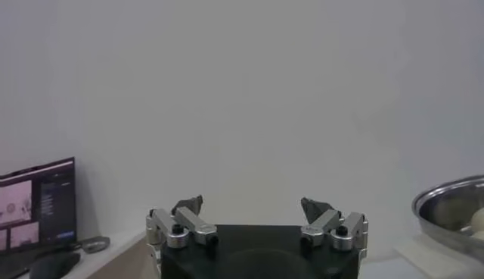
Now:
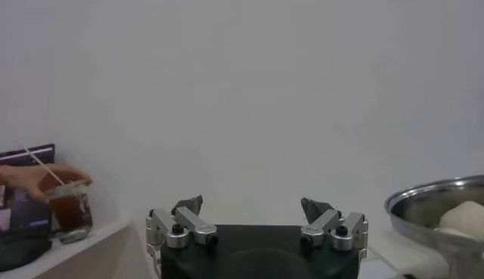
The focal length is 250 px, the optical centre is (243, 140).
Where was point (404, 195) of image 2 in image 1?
[430, 194]
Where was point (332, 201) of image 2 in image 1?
[352, 200]
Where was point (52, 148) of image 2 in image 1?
[72, 162]
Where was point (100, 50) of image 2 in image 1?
[112, 63]
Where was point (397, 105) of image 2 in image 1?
[415, 99]
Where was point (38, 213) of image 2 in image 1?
[63, 225]
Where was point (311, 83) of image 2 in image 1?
[324, 81]
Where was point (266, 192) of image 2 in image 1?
[284, 194]
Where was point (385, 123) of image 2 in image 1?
[403, 119]
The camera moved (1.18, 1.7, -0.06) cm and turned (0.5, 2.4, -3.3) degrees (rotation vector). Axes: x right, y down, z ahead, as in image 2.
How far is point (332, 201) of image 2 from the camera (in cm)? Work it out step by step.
Match in image 1: (352, 200)
Lens distortion: small
Corrected for the turn = (352, 200) rotated by (-0.5, -2.4, 3.3) degrees = (336, 207)
Shift in y = 207 - 201 = 6 px, too small to triangulate
Depth: about 64.9 cm
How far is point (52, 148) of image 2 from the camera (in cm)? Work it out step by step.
Match in image 1: (72, 162)
Lens distortion: small
Corrected for the turn = (72, 162) rotated by (-0.5, -2.4, 3.3) degrees = (55, 154)
Shift in y = 154 - 148 = 6 px, too small to triangulate
Depth: about 72.4 cm
